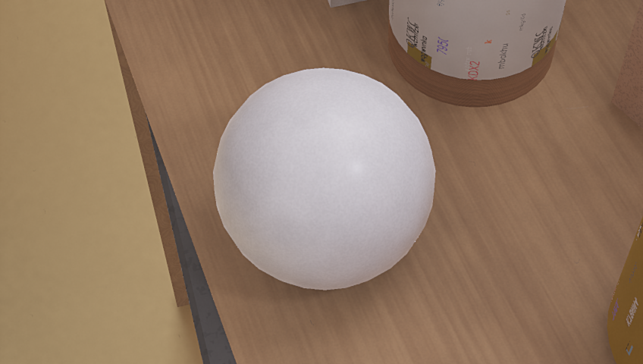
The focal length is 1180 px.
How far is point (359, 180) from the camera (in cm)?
32.3
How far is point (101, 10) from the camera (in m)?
1.573
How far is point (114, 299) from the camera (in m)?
1.318
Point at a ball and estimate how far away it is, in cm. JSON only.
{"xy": [324, 178], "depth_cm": 32.1}
